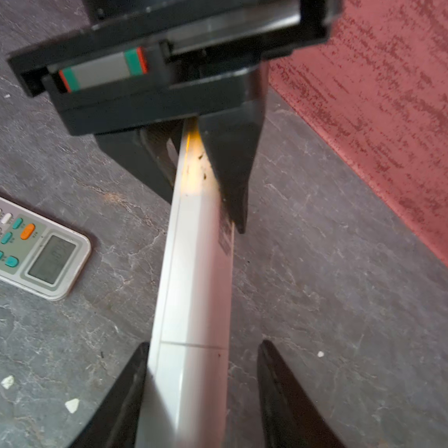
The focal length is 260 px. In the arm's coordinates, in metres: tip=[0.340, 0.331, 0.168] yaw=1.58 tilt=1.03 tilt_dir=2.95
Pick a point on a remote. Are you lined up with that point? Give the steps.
Remote: pixel (197, 284)
Going straight down, the gripper lands at: (198, 358)
Gap right in the image ≈ -0.005 m
Gap up in the image ≈ 0.021 m
Image right, in the arm's axes = (cos(yaw), sin(yaw)) = (cos(1.58), sin(1.58)) = (-0.009, 1.000)
Image up, in the arm's axes = (-sin(yaw), cos(yaw)) = (-1.000, -0.009)
Move = gap right × image right + gap up × image up = -0.005 × (-0.009, 1.000) + 0.021 × (-1.000, -0.009) = (-0.021, -0.005) m
Goal = tip + move = (0.340, 0.331) + (-0.021, -0.005) = (0.319, 0.326) m
Distance to move = √((-0.021)² + (-0.005)²) = 0.022 m
Lined up (within 0.02 m)? 0.022 ≥ 0.02, so no
